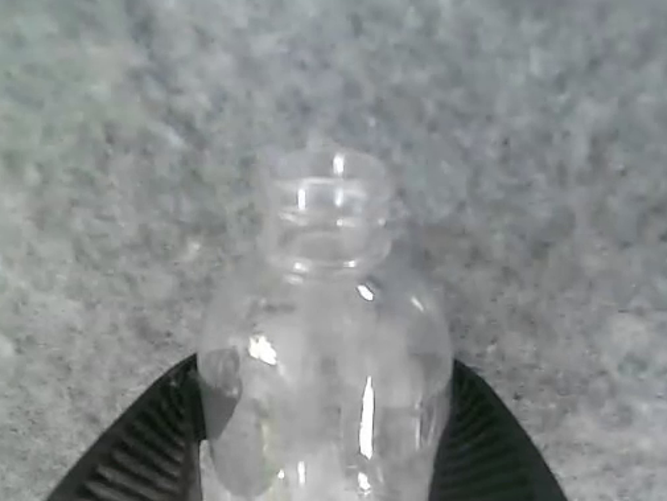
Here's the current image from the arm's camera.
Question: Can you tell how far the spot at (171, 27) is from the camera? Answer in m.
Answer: about 0.101 m

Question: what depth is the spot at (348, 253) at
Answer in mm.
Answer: about 108 mm

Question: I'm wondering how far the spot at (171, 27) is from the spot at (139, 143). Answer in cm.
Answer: about 2.2 cm

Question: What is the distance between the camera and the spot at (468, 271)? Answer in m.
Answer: about 0.114 m

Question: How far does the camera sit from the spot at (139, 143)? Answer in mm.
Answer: about 111 mm

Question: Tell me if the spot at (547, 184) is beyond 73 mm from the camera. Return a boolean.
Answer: true

